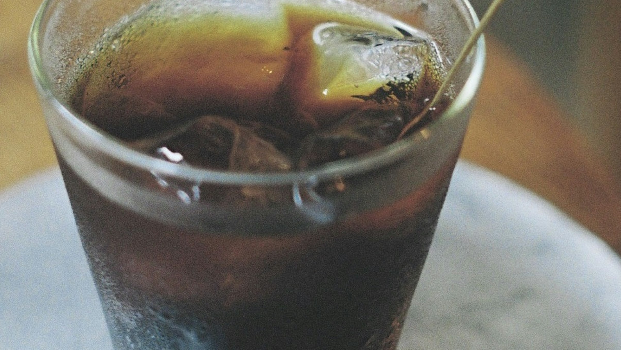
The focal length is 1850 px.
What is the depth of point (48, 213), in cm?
42.2
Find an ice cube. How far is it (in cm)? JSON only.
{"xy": [190, 56], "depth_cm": 37.4}
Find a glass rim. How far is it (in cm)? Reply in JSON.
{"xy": [253, 178], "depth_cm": 31.1}
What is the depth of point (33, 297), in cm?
39.7
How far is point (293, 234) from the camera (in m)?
0.320
